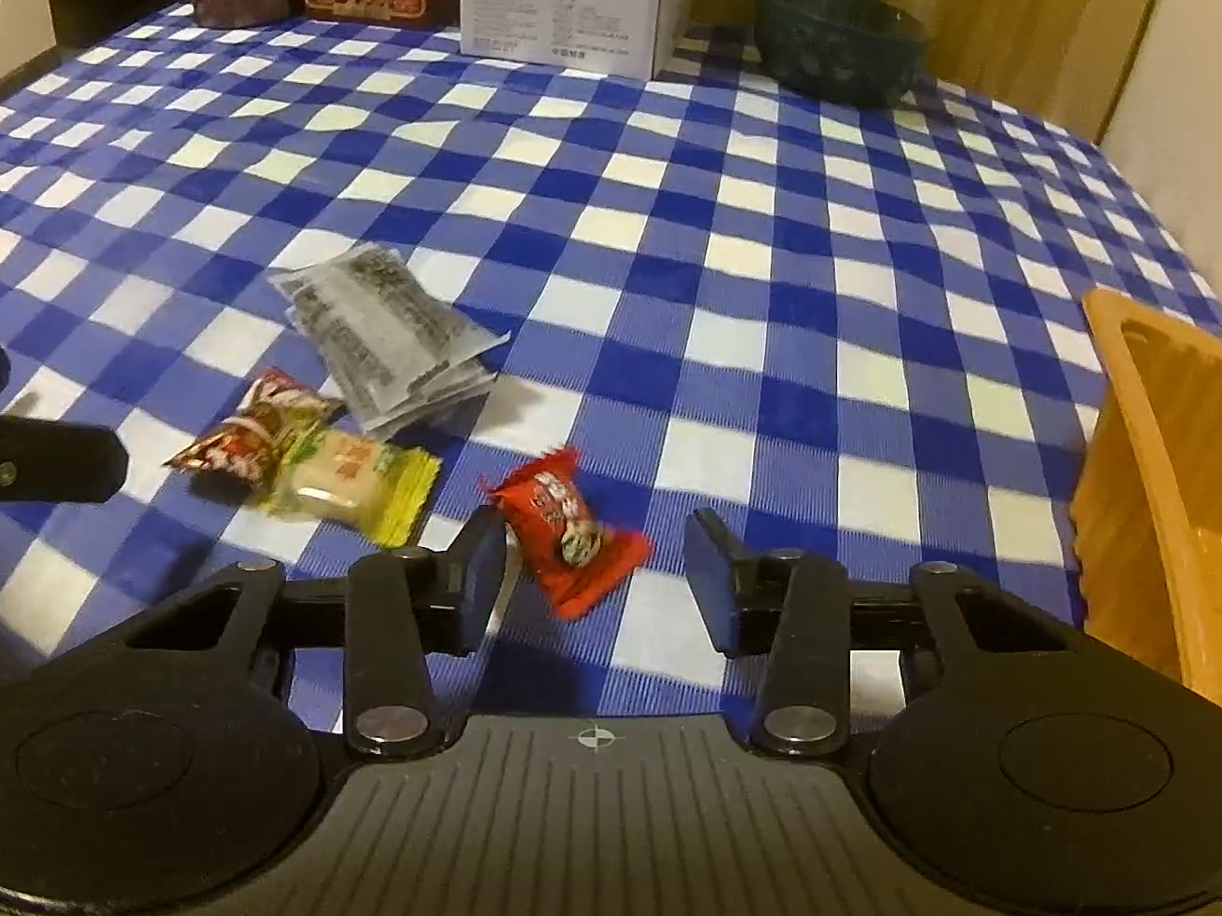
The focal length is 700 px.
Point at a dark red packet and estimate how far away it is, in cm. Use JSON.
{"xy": [257, 433], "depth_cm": 18.1}
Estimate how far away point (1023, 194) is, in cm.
37.8
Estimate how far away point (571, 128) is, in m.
0.363
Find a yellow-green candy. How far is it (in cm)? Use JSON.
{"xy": [350, 480], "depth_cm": 17.4}
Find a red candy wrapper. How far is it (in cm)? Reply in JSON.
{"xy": [569, 531], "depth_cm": 16.3}
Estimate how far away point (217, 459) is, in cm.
17.5
